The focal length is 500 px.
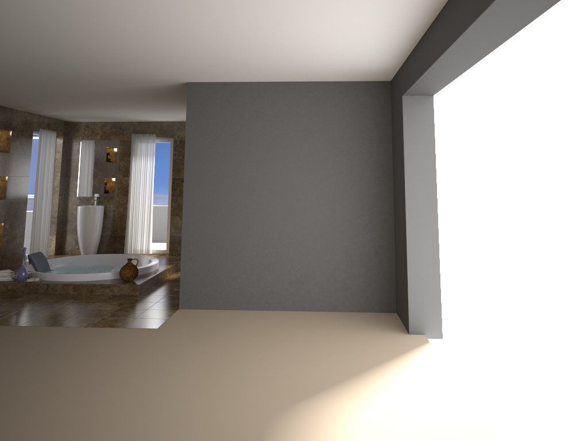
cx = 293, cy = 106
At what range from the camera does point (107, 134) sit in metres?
9.60

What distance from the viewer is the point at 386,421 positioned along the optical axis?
2.88 metres

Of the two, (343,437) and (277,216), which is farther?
(277,216)

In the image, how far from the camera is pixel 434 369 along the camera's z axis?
3.67 m

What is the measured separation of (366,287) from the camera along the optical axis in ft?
17.4

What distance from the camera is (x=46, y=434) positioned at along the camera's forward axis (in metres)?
2.71

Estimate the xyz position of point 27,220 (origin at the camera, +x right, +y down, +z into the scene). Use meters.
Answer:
(-4.90, 2.11, 9.14)

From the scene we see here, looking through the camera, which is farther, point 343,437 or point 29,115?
point 29,115

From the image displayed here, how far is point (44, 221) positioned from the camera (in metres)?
8.68

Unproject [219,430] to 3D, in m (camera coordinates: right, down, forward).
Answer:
(-0.42, 1.80, 2.76)

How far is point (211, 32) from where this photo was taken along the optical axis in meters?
3.81

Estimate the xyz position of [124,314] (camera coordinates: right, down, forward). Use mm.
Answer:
(-1752, 2155, 5142)

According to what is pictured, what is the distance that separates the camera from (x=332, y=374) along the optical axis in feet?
11.7

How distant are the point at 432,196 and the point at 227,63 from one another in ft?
7.62

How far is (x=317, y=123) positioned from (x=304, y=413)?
10.2 ft

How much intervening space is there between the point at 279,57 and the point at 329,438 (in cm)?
294

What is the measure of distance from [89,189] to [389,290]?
6.45 m

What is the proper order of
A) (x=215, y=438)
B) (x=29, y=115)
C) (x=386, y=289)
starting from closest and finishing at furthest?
1. (x=215, y=438)
2. (x=386, y=289)
3. (x=29, y=115)

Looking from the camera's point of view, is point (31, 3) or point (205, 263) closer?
point (31, 3)

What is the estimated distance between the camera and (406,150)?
476cm

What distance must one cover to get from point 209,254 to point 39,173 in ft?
15.5

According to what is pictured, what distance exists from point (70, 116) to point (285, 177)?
5.22m

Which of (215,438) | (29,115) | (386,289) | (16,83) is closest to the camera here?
(215,438)
